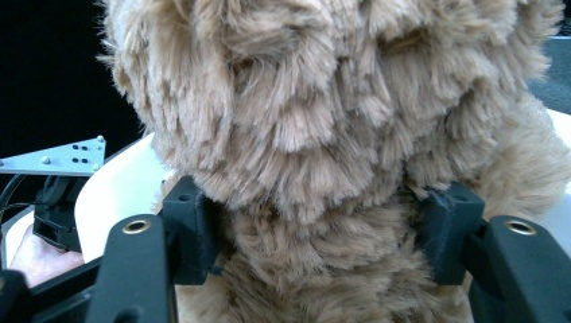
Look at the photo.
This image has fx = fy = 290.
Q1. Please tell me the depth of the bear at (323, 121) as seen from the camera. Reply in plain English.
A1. The bear at (323, 121) appears at a camera distance of 6.4 cm.

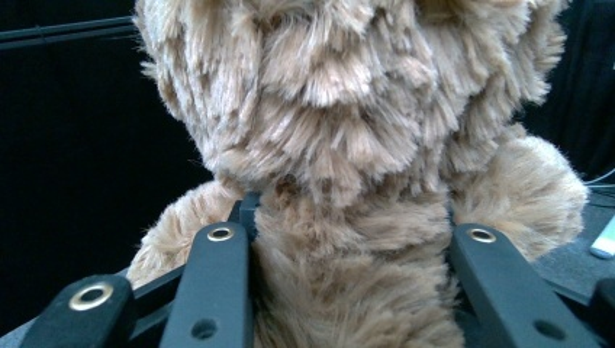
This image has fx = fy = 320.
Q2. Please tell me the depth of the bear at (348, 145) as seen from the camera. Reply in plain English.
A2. The bear at (348, 145) appears at a camera distance of 7.4 cm.

